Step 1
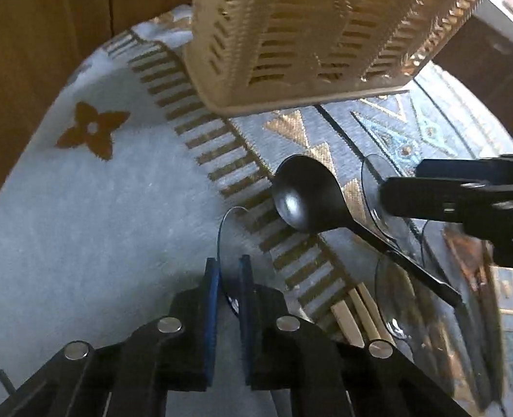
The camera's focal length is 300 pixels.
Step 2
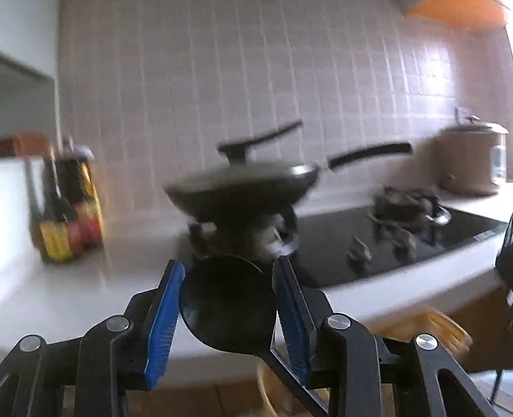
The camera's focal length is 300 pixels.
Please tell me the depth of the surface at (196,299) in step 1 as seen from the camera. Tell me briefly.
Around 9.5 centimeters.
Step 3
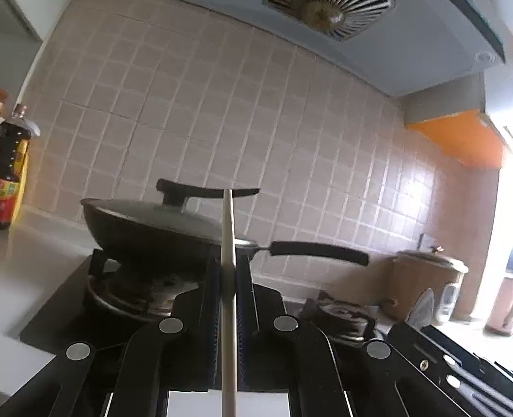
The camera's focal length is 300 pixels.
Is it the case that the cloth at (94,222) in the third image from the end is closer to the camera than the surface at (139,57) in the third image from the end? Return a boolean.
True
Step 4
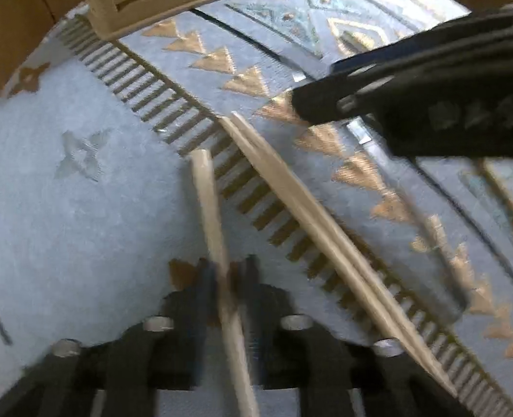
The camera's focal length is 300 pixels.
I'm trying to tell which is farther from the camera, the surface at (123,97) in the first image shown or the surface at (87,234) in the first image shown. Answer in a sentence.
The farther one is the surface at (123,97) in the first image shown.
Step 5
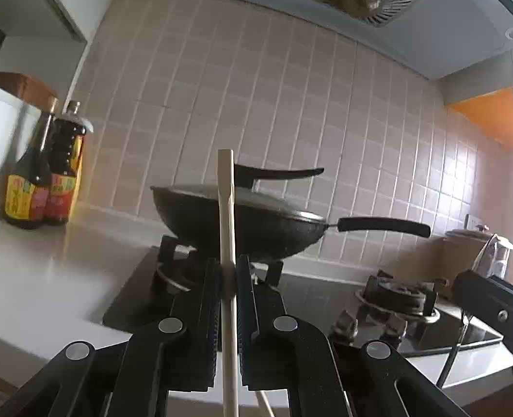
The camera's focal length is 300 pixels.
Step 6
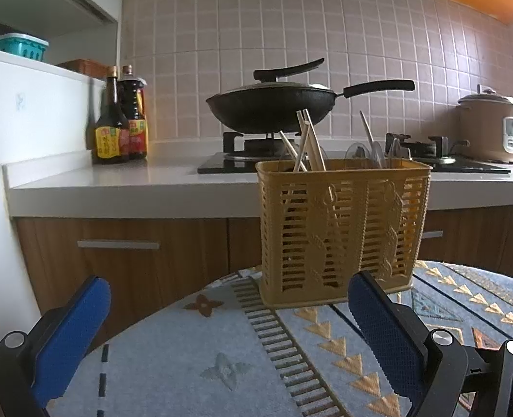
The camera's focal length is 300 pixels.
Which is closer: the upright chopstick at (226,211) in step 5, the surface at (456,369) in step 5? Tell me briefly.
The upright chopstick at (226,211) in step 5, I think.
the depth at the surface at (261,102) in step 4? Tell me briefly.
15.8 centimeters from the camera.
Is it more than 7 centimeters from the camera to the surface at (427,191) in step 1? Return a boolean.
True
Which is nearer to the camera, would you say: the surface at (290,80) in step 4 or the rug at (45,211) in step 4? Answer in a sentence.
The rug at (45,211) in step 4 is closer.
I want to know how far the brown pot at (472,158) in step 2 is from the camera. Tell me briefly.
79.4 centimeters or so.
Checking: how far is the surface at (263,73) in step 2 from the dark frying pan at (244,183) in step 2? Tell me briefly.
Just about 51.5 centimeters.
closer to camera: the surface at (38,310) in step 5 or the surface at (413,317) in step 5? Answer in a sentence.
The surface at (38,310) in step 5 is nearer the lens.
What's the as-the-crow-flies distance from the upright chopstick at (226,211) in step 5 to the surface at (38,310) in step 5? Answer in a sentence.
I'd say 25.0 centimeters.
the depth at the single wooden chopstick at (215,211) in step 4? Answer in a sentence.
The single wooden chopstick at (215,211) in step 4 sits about 13.7 centimeters away.
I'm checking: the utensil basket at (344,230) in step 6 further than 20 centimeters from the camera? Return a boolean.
True
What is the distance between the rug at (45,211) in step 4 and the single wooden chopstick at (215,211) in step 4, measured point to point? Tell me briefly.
Somewhere around 9.4 centimeters.
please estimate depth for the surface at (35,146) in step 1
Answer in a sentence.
It's 12.5 centimeters away.
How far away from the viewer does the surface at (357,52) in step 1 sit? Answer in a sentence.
The camera is 14.6 centimeters from the surface at (357,52) in step 1.
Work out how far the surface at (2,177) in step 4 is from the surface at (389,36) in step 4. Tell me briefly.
roughly 29.3 centimeters
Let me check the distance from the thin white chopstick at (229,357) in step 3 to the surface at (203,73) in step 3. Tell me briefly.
Roughly 78.9 centimeters in a straight line.
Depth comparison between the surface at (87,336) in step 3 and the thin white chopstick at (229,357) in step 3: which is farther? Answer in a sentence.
It's the surface at (87,336) in step 3.
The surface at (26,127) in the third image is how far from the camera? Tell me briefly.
Roughly 51.7 centimeters.
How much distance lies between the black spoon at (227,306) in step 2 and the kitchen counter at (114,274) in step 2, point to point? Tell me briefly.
Somewhere around 48.2 centimeters.
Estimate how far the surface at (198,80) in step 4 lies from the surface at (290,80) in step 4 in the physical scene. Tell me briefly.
approx 5.4 centimeters
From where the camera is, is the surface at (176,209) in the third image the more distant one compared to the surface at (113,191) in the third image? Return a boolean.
False
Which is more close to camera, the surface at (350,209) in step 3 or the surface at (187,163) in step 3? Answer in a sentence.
The surface at (187,163) in step 3 is closer to the camera.
